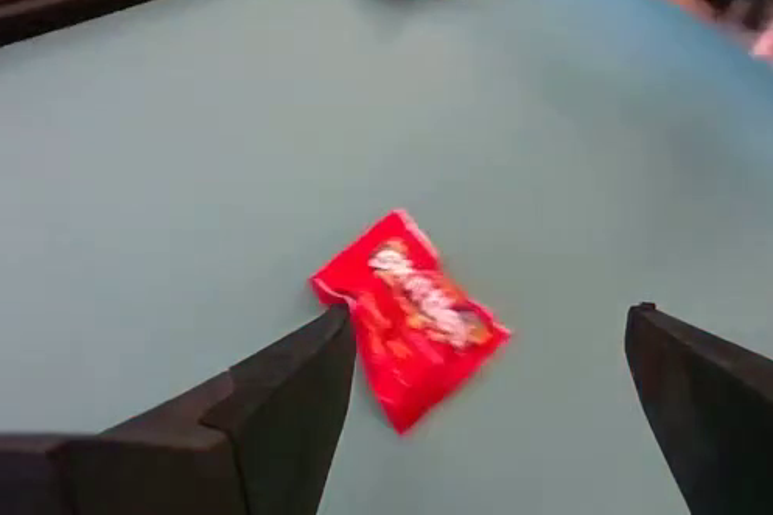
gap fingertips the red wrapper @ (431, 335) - 0.118 m
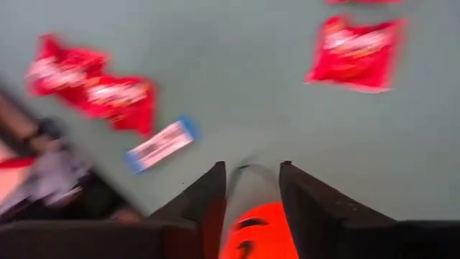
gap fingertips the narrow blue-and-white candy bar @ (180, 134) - 0.195 m
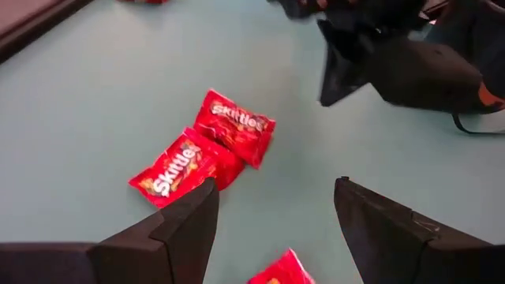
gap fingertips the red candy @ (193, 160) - 0.135 m
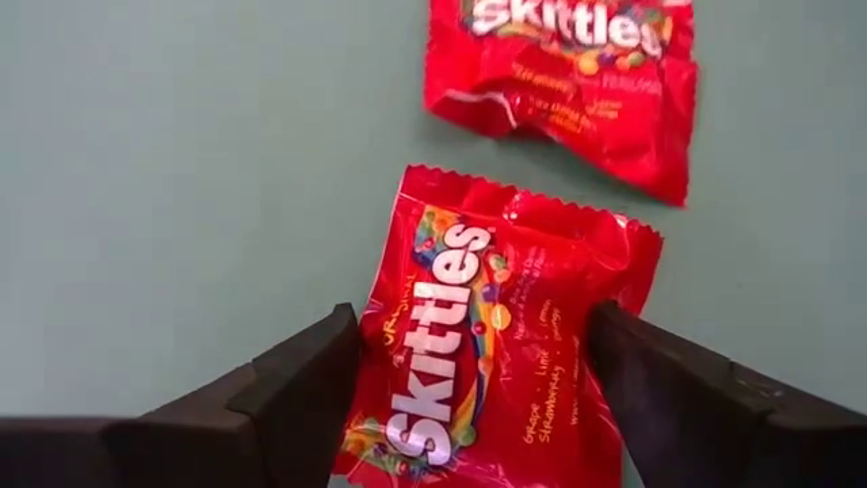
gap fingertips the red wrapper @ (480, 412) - 0.024 m
